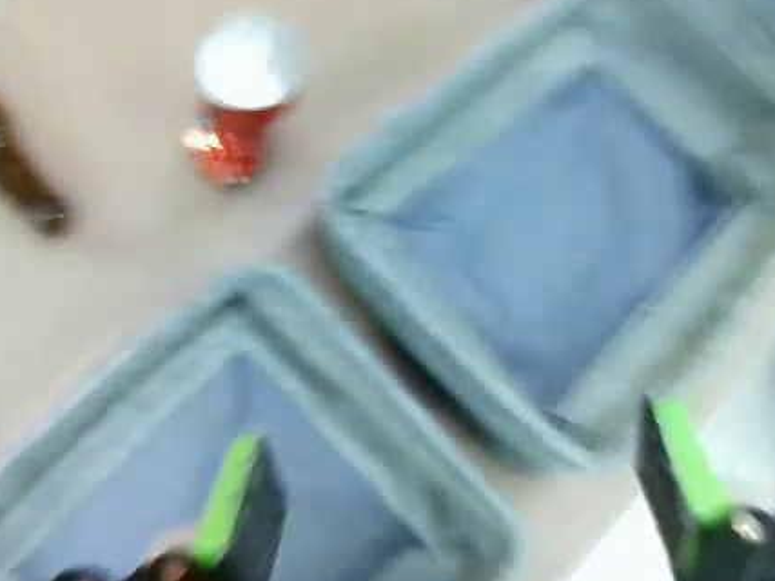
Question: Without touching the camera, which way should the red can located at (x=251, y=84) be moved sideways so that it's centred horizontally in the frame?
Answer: Right

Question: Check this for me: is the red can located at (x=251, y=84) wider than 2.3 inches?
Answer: Nope

